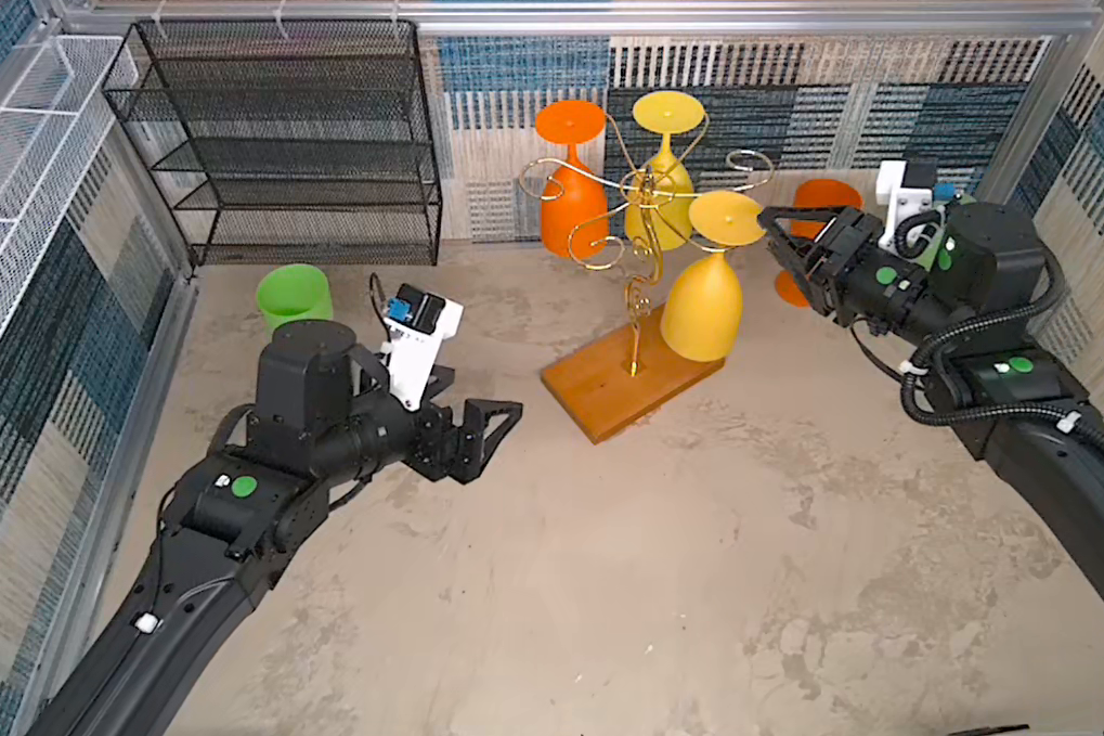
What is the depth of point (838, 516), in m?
0.966
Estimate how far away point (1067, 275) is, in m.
1.071
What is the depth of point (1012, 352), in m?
0.599
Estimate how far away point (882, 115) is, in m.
1.127
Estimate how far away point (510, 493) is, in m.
0.980
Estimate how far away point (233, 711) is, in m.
0.822
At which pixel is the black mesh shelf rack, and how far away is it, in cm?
(274, 142), 113.0 cm
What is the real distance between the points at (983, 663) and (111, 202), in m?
1.172
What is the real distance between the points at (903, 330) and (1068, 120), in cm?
61.2
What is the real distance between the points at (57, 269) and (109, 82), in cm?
23.6
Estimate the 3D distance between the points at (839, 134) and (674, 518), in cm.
59.5
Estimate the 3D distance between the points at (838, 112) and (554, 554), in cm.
70.4
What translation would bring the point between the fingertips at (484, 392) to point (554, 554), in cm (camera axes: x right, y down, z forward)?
6.4, 20.0, 19.9
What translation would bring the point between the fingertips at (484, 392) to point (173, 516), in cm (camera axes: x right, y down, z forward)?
-17.4, 5.7, -23.1
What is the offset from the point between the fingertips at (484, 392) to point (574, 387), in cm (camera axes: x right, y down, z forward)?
9.1, 1.9, 32.0
